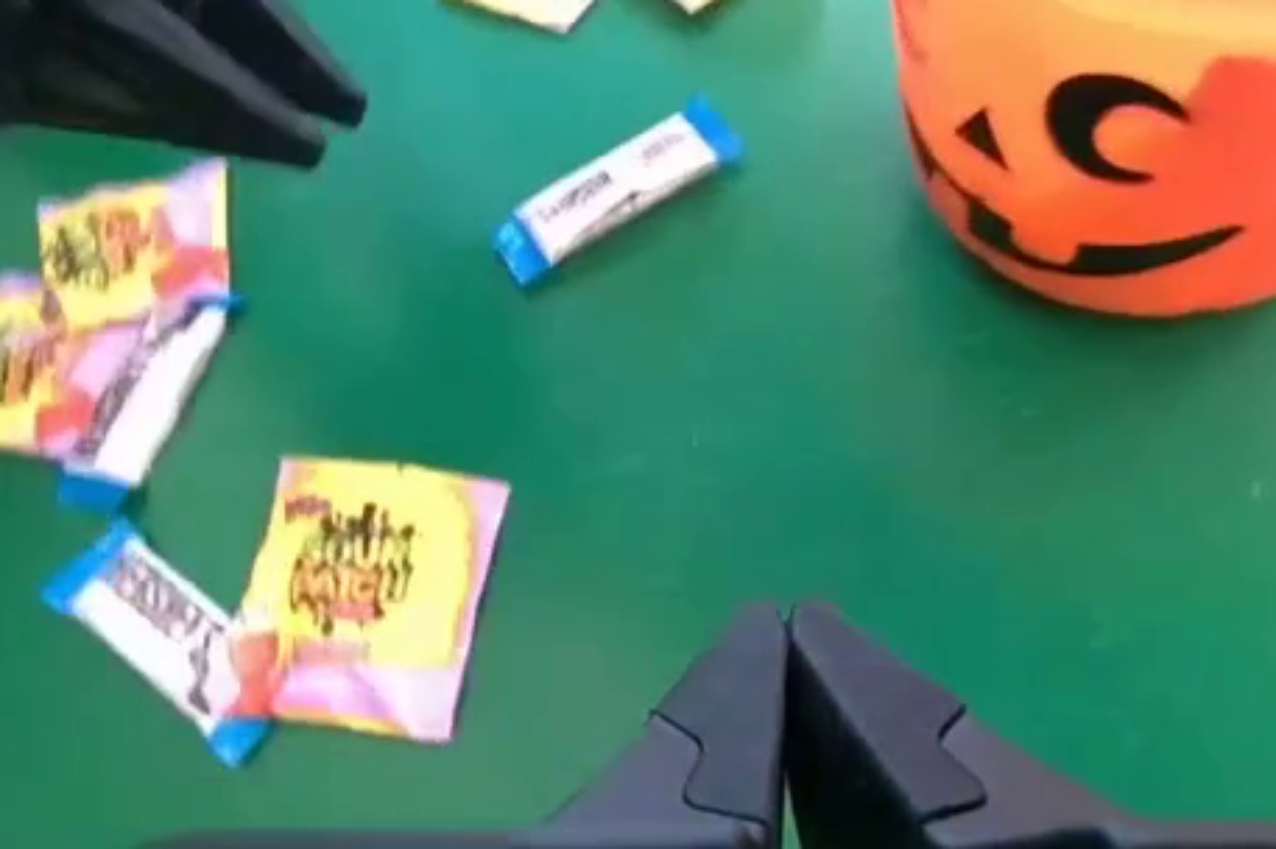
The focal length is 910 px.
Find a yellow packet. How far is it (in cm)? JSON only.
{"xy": [138, 233], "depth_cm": 36.2}
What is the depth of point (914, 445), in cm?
27.7
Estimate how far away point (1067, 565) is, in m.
0.254
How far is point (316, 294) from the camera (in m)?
0.342
